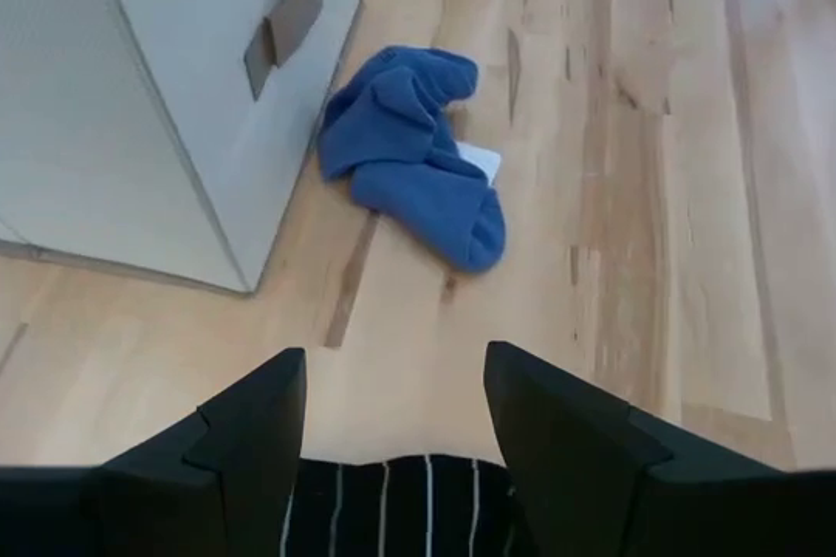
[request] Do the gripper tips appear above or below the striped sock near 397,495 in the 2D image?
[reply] The gripper tips appear above the striped sock near 397,495 in the 2D image.
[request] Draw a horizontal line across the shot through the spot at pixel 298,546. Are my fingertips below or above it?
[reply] The fingertips appear above the spot at pixel 298,546 in the shot.
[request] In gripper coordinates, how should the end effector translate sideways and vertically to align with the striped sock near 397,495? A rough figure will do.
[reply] The alignment correction needed for the striped sock near 397,495 in the gripper's frame is 1 cm to the right and 11 cm down.
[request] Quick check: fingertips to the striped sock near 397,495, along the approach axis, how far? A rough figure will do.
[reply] Only counting the approach direction, the striped sock near 397,495 is forward of the fingertip plane by 9 cm.
